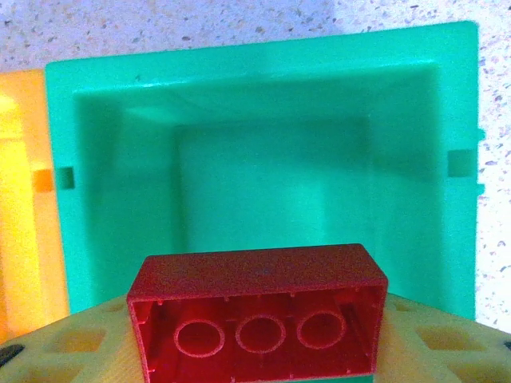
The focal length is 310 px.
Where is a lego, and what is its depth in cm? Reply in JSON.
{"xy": [291, 313], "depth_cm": 8.0}
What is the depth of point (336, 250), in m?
0.089
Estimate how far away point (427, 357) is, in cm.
6.1
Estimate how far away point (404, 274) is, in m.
0.112
